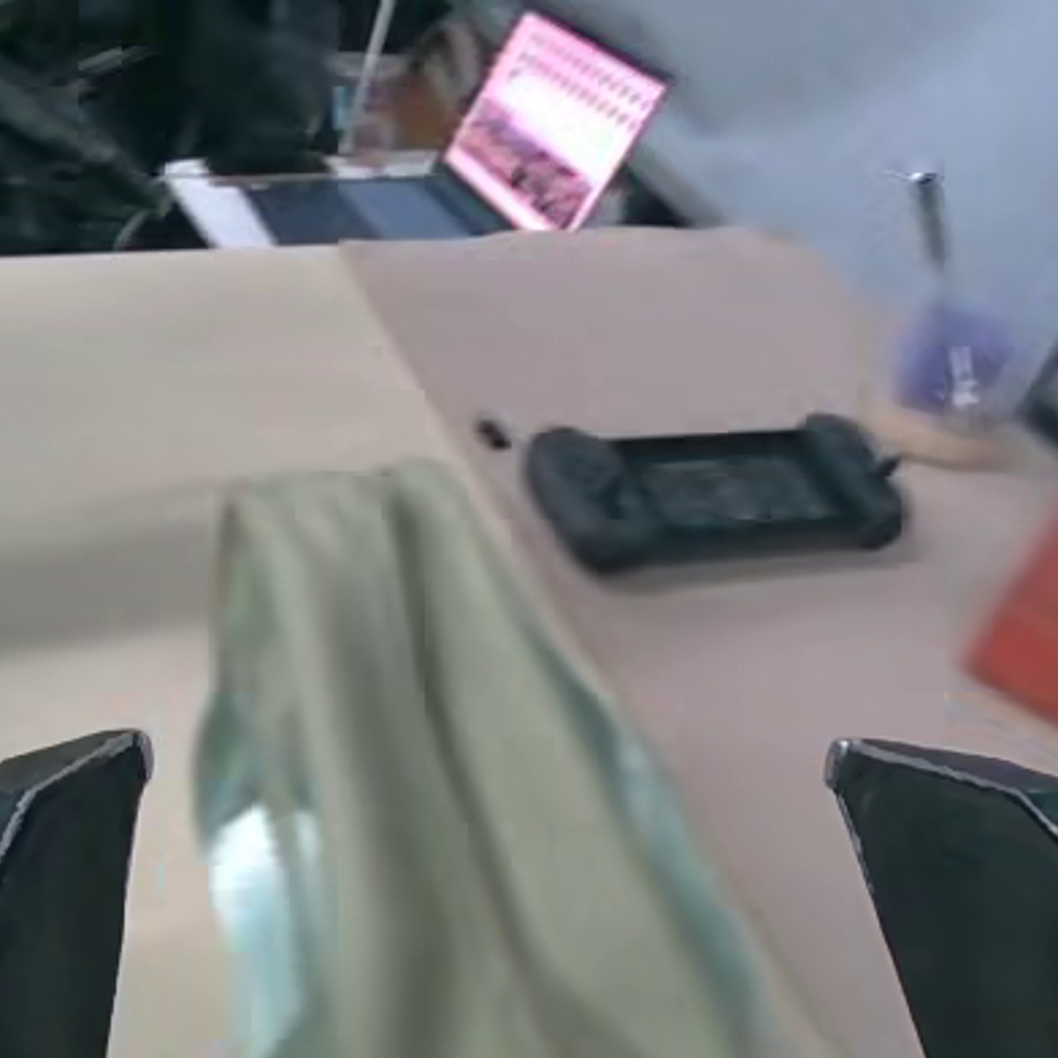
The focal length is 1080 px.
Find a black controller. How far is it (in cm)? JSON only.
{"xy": [637, 501], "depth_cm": 53.5}
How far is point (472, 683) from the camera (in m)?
0.271
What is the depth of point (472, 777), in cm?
25.5
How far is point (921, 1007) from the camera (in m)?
0.089
